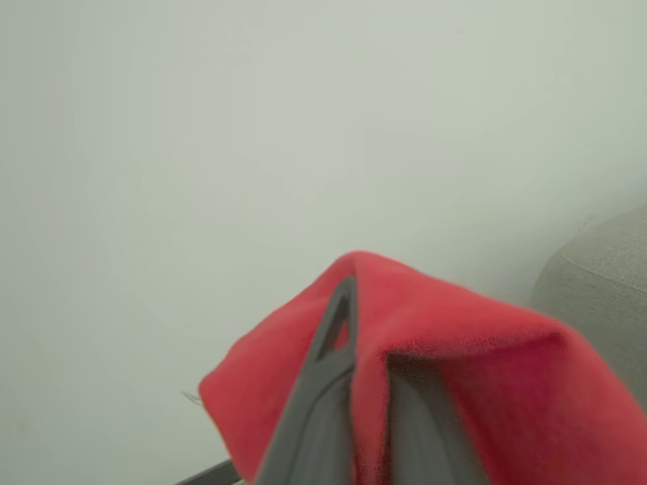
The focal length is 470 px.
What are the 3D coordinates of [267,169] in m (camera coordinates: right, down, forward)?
(-0.074, -0.100, 0.652)

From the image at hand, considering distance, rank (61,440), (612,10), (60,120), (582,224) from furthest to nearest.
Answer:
1. (582,224)
2. (612,10)
3. (61,440)
4. (60,120)

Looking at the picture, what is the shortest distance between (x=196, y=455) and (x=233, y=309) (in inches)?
9.74

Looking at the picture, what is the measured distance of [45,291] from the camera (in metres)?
0.598

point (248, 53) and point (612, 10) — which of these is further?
point (612, 10)

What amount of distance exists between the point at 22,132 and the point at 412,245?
55.6cm

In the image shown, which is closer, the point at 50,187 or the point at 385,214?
the point at 50,187

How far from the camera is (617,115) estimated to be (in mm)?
887

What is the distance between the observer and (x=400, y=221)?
2.507ft

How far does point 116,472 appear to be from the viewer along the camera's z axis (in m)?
0.712

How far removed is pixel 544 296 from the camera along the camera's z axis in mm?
620

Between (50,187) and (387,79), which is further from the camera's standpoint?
(387,79)

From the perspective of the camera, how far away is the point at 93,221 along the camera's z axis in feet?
1.943

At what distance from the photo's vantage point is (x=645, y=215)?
0.602 m

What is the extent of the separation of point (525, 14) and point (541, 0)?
3.9 cm

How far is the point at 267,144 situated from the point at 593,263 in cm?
45.0

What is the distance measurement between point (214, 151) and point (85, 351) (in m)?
0.305

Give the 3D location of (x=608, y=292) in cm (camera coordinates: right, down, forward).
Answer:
(33.9, 6.1, 52.7)

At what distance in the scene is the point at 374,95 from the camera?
67.3 centimetres

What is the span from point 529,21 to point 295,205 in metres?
0.493

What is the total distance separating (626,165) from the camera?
37.41 inches

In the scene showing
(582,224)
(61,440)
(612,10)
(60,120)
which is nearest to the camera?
(60,120)

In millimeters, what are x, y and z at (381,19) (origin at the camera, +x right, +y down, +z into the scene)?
(80, -311, 638)
